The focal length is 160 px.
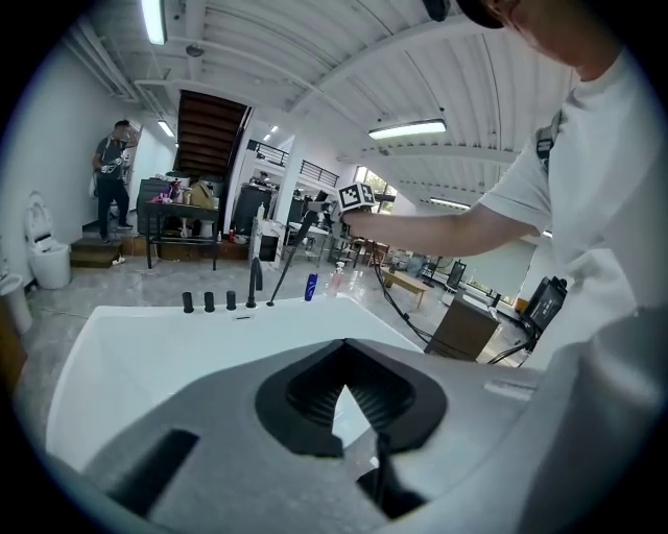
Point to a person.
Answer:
(113, 178)

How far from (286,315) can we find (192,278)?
1.78 metres

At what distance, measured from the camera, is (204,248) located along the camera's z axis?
2.14 meters

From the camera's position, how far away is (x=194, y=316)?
1.752ft

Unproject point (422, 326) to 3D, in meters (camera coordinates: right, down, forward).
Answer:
(1.312, 0.983, 2.206)

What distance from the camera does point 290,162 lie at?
2480 mm

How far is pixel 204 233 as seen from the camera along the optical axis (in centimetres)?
218.8

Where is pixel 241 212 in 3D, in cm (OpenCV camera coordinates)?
(-173.0, -93.6, 251.2)

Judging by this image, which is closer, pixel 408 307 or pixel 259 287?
pixel 259 287

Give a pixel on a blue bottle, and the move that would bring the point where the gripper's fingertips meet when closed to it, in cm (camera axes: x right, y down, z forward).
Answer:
[310,287], offset (-17.4, 8.7, 82.9)

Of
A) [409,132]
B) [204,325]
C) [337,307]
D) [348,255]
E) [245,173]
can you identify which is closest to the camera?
[204,325]

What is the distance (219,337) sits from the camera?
0.55 meters

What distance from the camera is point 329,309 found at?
3.195 feet

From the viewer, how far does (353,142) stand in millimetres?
3000

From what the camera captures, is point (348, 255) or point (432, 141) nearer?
point (432, 141)

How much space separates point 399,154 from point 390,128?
1.05 meters

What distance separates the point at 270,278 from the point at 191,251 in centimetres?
141.8

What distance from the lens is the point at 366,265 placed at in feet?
15.59

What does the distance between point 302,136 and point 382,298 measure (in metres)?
3.39
